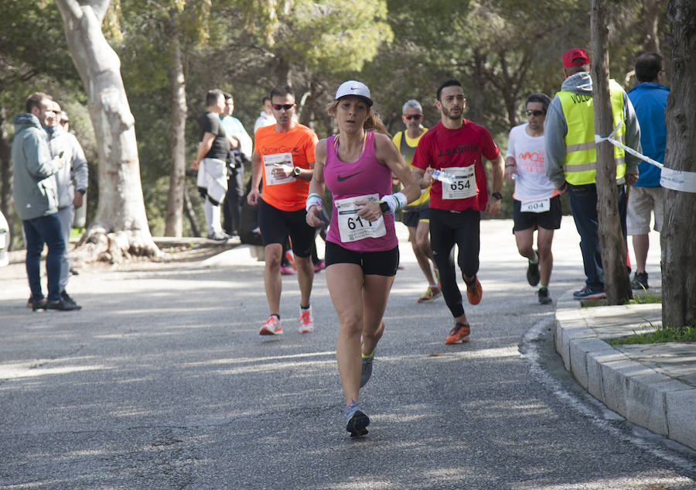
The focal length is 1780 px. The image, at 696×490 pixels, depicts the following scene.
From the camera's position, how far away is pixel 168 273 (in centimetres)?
2677

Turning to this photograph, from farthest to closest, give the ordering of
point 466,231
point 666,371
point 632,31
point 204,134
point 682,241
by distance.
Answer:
1. point 632,31
2. point 204,134
3. point 466,231
4. point 682,241
5. point 666,371

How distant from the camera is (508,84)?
203 feet

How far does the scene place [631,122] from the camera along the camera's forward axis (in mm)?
15430

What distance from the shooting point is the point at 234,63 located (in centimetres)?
5367

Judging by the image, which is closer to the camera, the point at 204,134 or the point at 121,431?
the point at 121,431

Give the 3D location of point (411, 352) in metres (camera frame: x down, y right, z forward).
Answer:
(0.83, 0.49, 13.84)

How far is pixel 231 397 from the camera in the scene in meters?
11.5

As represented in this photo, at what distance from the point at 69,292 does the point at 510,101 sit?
133 feet

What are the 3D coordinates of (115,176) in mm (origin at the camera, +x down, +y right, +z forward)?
(-1157, -3950, 30339)

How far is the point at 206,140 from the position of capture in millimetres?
29024

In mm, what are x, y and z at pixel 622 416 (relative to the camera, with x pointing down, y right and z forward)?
(943, 1506, 9807)

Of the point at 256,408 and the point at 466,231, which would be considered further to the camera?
the point at 466,231

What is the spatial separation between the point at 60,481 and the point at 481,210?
7.42 meters

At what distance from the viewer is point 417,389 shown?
1136 centimetres

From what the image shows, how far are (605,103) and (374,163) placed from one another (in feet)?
15.3

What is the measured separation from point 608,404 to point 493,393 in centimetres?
93

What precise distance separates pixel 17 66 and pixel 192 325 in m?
35.7

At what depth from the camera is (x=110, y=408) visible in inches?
439

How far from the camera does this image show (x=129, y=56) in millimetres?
44645

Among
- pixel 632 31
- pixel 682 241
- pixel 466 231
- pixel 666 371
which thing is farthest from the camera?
pixel 632 31

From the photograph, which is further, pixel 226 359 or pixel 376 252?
pixel 226 359

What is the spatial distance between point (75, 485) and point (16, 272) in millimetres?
20400
